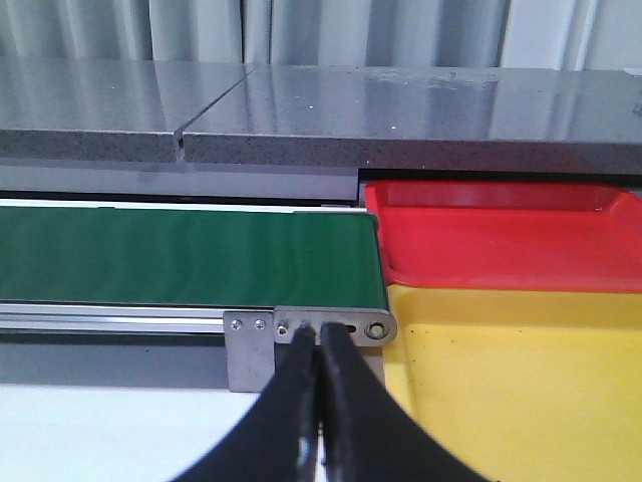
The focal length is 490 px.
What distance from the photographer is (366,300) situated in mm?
334

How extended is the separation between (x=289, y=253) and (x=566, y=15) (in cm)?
103.0

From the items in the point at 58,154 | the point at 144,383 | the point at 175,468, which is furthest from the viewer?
the point at 58,154

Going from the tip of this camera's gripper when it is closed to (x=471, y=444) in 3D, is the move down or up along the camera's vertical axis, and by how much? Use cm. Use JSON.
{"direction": "down", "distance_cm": 10.3}

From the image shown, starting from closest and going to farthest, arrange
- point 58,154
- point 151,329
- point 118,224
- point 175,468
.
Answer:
point 175,468
point 151,329
point 118,224
point 58,154

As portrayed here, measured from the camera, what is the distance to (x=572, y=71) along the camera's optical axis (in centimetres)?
110.0

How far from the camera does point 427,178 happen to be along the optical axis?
2.072 feet

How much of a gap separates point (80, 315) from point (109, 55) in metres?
1.159

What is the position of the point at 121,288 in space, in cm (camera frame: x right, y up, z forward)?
(-13.6, -4.1, 34.4)

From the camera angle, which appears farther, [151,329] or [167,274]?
[167,274]

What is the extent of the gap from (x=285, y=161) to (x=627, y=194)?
41.5 centimetres

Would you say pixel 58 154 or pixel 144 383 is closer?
pixel 144 383

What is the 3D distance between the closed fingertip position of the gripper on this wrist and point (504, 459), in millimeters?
242

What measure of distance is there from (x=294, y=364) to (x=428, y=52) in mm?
1226

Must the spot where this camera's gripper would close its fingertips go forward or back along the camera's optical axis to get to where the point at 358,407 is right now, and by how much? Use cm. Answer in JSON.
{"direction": "back", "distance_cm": 3.8}

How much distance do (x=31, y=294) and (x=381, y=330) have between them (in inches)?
9.38

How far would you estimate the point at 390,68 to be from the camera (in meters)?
1.109

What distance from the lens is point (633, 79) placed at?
1000 millimetres

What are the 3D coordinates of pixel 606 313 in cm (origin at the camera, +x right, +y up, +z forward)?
(23.8, -6.9, 41.0)

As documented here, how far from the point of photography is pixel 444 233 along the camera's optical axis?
0.574 meters

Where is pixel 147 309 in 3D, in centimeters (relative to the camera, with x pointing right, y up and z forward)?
(-11.2, -5.3, 32.7)

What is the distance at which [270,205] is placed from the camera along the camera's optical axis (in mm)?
659

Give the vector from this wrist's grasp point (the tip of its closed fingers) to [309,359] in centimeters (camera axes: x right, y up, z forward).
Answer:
(-0.5, 0.7, -2.2)

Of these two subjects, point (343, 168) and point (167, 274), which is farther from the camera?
point (343, 168)

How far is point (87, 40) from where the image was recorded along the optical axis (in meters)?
1.271

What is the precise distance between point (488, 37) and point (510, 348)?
0.978m

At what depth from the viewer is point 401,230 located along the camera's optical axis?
578mm
